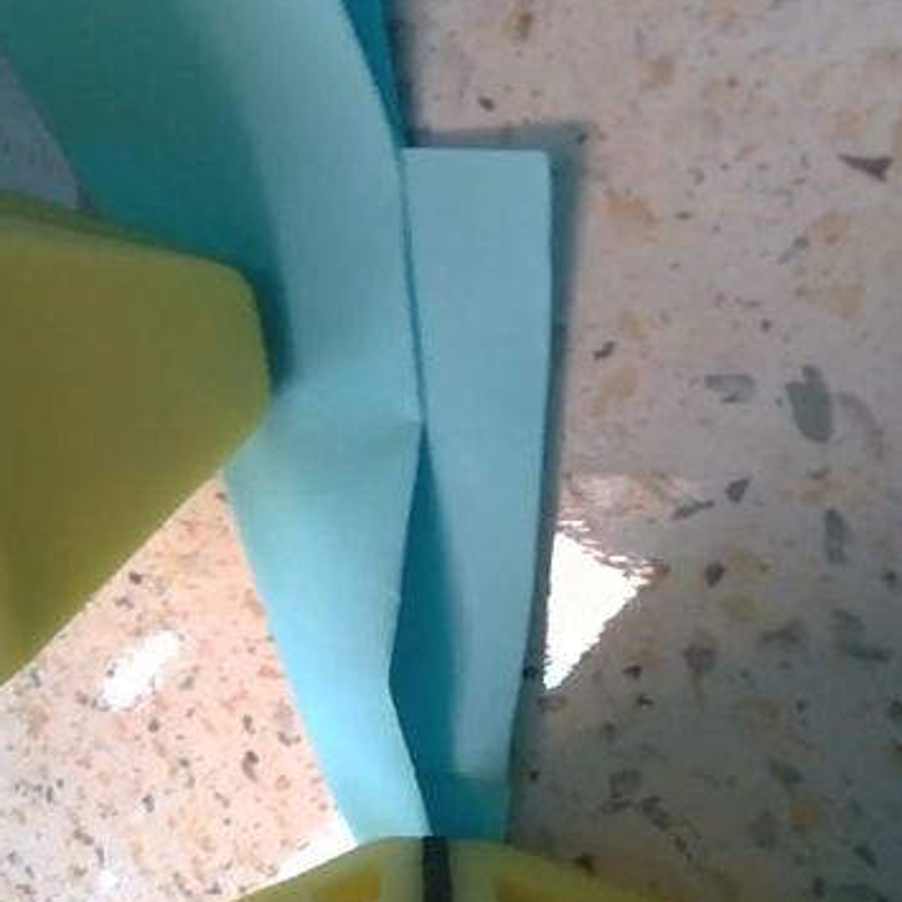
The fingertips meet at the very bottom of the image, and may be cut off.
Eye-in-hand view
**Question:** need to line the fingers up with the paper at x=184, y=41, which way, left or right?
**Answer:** left

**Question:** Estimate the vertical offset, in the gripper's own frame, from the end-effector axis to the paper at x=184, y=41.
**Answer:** up: 0.07 metres

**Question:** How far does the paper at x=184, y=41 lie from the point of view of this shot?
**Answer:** 0.09 metres

